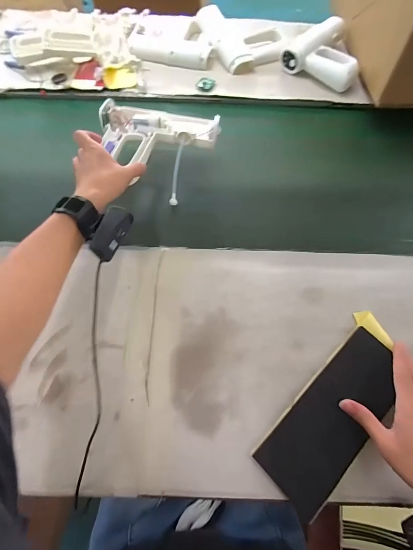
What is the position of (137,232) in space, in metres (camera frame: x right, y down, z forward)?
(-0.134, -0.082, 0.548)

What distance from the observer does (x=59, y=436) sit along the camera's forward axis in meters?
0.362

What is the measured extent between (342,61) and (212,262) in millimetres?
595

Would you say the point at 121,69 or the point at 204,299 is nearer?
the point at 204,299

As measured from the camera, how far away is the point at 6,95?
0.665 m

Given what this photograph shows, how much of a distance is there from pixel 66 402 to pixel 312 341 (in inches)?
14.06

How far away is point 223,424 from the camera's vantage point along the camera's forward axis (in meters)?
0.376

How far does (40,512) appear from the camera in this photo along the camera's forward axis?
0.491 meters

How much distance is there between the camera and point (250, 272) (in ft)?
1.487

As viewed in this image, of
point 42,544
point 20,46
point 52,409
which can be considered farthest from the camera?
point 20,46

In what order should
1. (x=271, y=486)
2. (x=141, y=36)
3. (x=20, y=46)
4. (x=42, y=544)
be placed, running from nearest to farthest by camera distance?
(x=271, y=486) → (x=42, y=544) → (x=20, y=46) → (x=141, y=36)

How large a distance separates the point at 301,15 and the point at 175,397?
2643mm

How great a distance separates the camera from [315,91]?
659 mm

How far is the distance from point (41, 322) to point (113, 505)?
302mm

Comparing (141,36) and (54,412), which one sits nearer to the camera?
(54,412)

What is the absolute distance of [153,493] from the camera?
0.342 metres

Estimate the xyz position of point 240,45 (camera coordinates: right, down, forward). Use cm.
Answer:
(8.4, -57.8, 71.1)

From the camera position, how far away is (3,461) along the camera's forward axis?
221mm

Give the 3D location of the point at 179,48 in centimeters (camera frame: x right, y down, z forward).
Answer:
(-6.7, -55.7, 69.4)

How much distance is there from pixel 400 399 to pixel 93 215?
440 millimetres

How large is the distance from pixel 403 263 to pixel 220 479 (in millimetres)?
408

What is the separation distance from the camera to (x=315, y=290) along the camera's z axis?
0.450 m

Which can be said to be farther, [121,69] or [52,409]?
[121,69]
